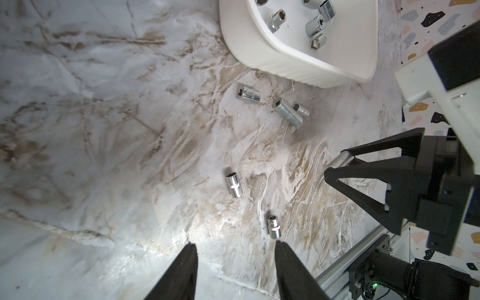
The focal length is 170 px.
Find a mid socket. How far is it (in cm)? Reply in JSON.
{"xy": [233, 185], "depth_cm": 18.8}
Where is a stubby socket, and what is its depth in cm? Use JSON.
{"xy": [249, 94], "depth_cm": 19.5}
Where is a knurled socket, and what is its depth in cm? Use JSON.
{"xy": [274, 228], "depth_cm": 21.9}
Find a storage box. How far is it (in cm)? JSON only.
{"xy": [285, 62], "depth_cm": 17.2}
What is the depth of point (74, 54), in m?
0.12
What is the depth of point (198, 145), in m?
0.18
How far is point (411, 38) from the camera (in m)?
0.51
